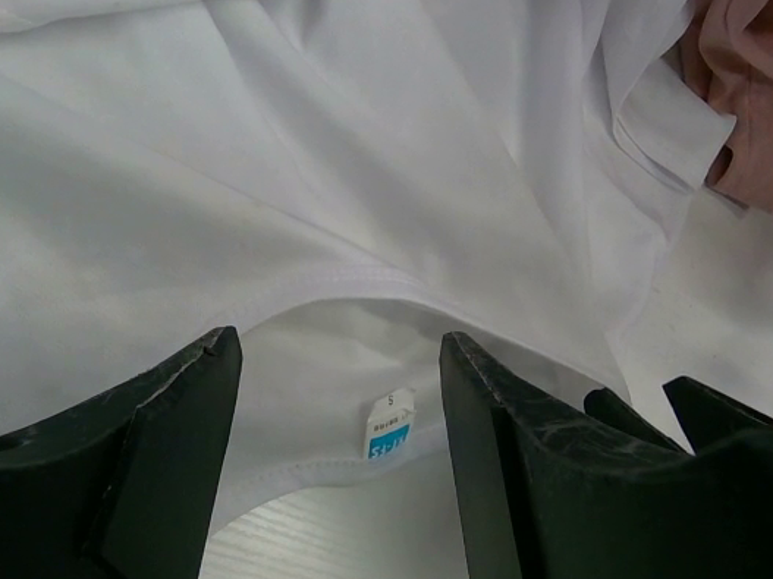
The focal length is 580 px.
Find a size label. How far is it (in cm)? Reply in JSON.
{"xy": [393, 411], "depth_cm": 23.3}
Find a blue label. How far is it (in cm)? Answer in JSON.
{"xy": [387, 441], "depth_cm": 23.2}
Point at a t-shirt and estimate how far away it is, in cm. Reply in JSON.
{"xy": [348, 141], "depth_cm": 23.5}
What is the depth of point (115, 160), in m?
0.199
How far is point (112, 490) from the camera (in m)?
0.076
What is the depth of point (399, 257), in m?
0.243
